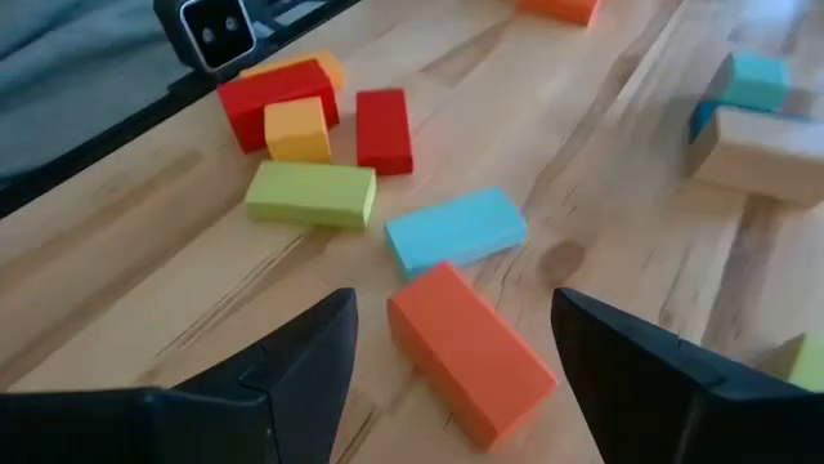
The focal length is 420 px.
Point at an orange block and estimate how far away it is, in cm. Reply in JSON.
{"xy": [484, 369], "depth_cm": 14.2}
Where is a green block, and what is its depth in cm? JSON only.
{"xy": [301, 192], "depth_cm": 20.6}
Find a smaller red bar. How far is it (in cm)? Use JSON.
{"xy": [384, 141], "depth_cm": 22.9}
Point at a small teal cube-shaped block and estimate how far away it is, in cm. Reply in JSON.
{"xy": [756, 83], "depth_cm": 23.5}
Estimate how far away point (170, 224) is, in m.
0.215
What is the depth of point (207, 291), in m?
0.191
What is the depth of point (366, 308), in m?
0.186
